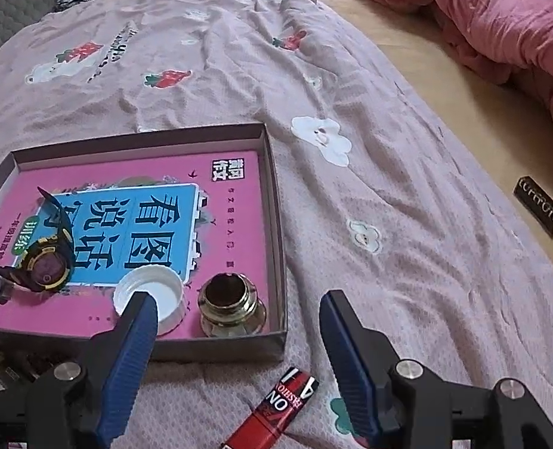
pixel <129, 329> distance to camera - 9.2 cm
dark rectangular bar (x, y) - <543, 208>
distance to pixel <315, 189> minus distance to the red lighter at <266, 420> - 13.8 cm
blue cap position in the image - blue cap not visible
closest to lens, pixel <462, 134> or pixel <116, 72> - pixel <462, 134>
